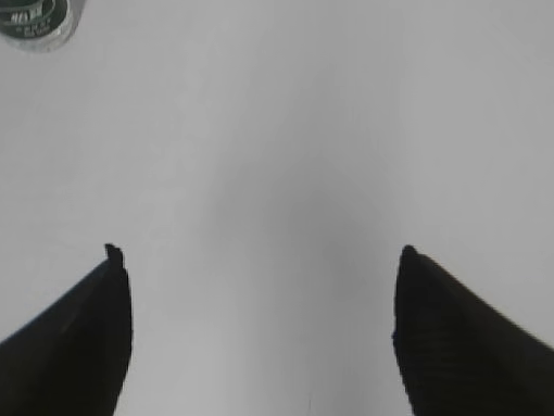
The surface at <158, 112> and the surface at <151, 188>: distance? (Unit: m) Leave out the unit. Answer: 0.066
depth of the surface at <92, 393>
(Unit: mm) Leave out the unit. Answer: 98
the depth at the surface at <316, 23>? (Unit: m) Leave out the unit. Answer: 0.475
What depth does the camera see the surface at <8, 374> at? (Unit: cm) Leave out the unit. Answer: 7.6
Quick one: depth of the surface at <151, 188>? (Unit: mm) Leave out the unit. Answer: 415
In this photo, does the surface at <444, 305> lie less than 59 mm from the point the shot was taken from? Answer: no
